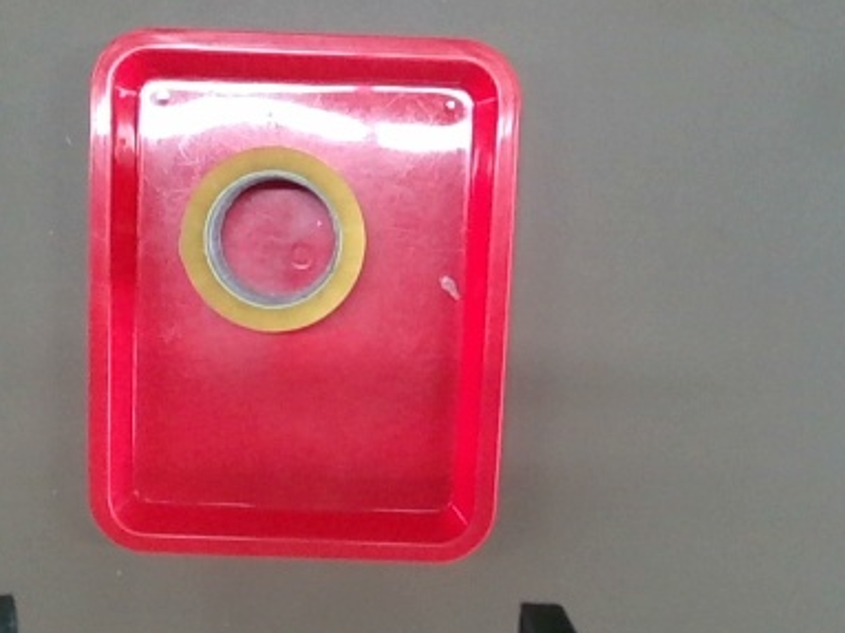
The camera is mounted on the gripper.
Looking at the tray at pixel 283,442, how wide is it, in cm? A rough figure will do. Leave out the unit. 27
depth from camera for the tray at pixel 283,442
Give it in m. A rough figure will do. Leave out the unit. 0.58
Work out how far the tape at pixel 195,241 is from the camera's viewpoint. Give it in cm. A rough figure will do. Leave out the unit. 52
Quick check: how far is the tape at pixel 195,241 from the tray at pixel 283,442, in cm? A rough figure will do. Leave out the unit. 15
